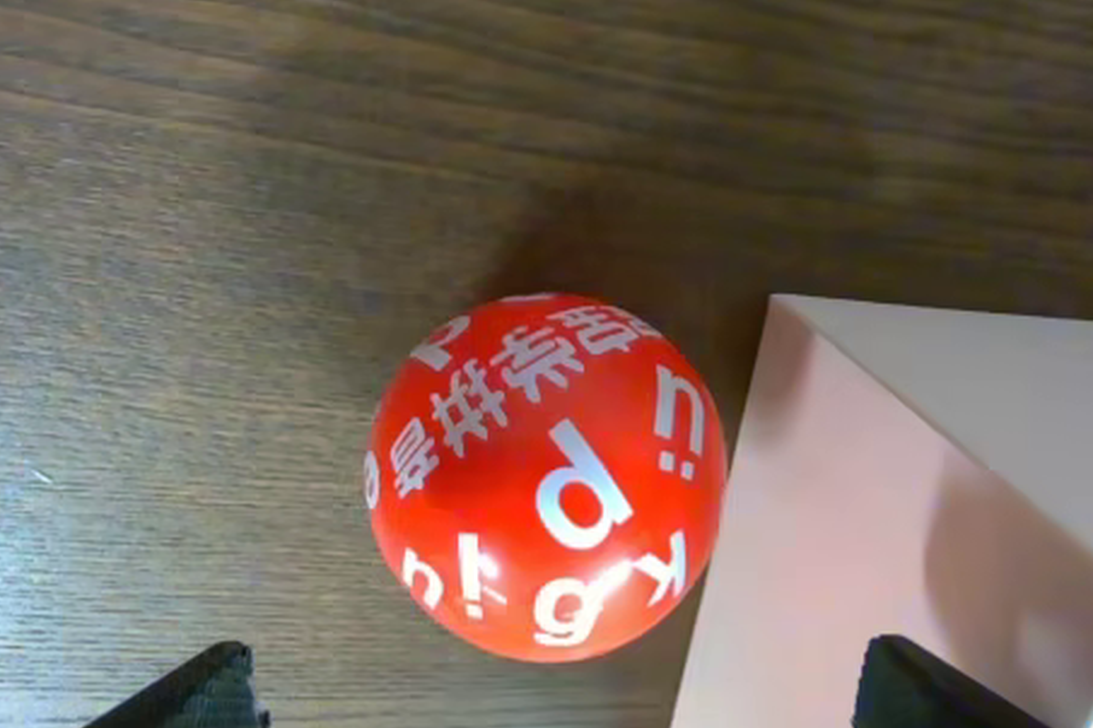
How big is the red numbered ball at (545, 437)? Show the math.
Physical size ~ 5.7 cm
Edge pixels: (545, 295), (545, 659)
Apparent size = 659 - 295 = 364 px
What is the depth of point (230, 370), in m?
0.163
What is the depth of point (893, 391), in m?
0.120
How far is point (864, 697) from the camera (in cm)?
9.5
